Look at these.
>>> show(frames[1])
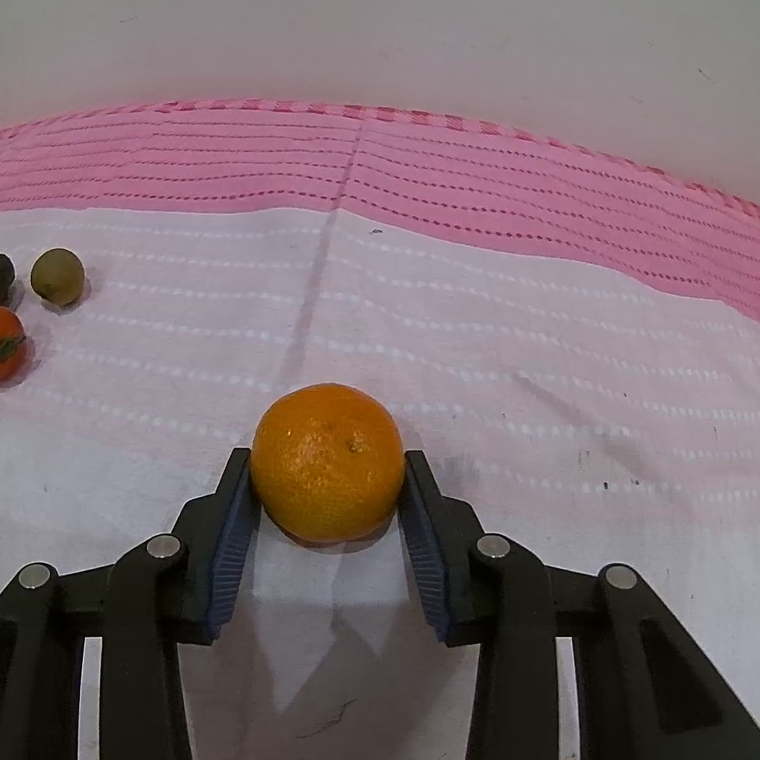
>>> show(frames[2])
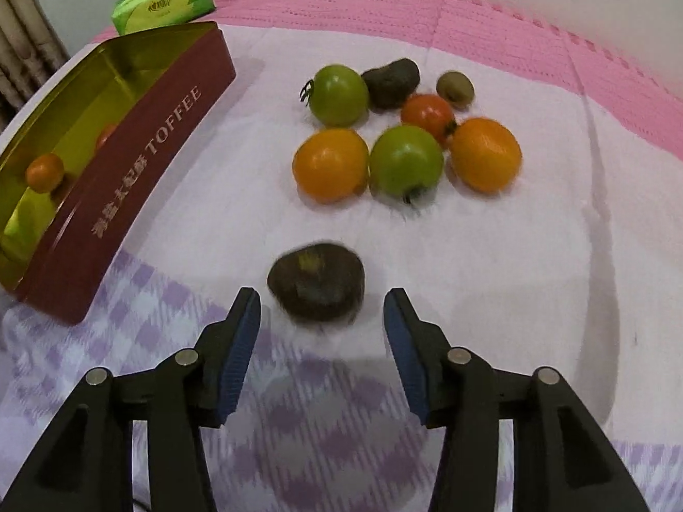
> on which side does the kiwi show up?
Right.
